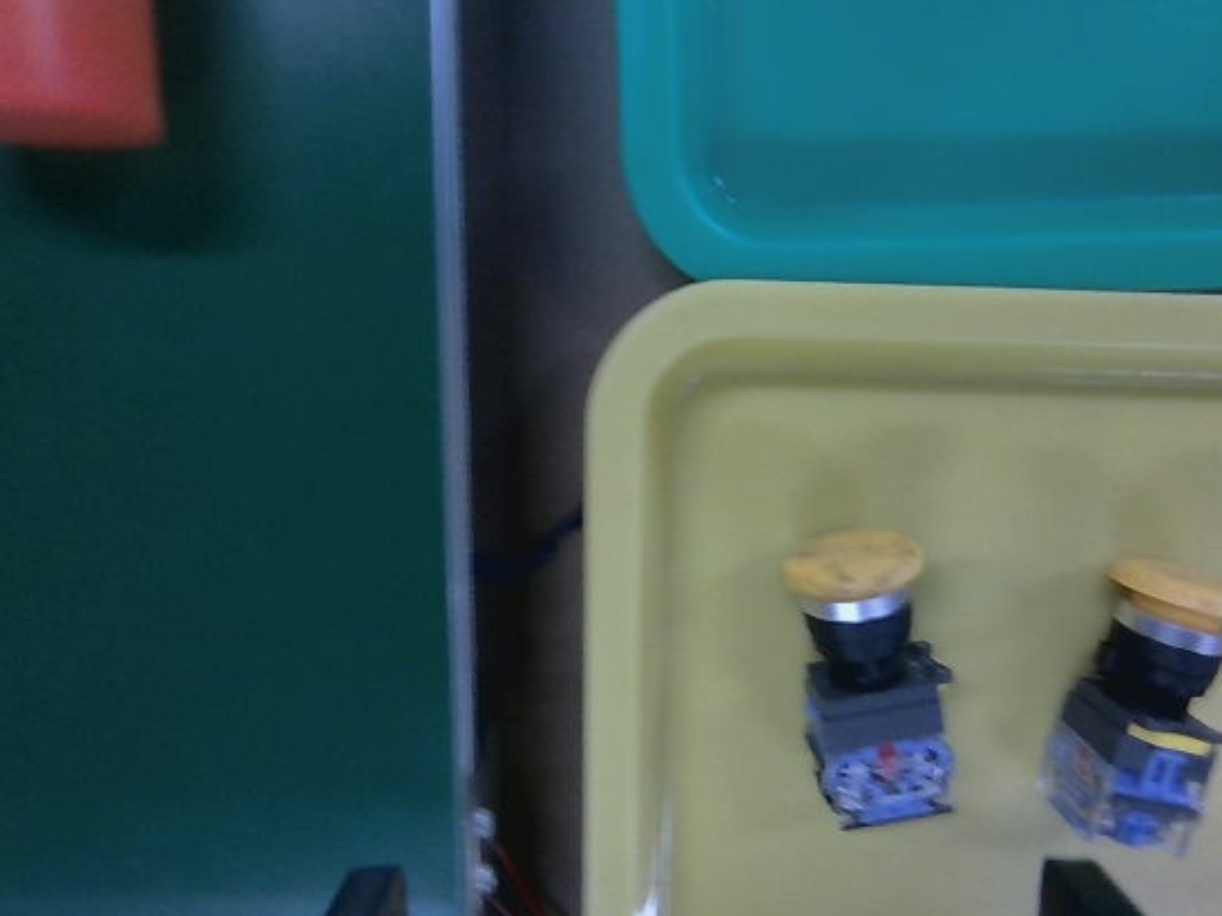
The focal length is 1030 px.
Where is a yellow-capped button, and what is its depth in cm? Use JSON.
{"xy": [856, 564], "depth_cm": 27.0}
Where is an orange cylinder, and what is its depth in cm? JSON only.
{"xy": [34, 61], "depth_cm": 18.5}
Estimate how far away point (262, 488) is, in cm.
22.0
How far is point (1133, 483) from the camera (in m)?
0.295
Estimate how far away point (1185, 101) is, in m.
0.274
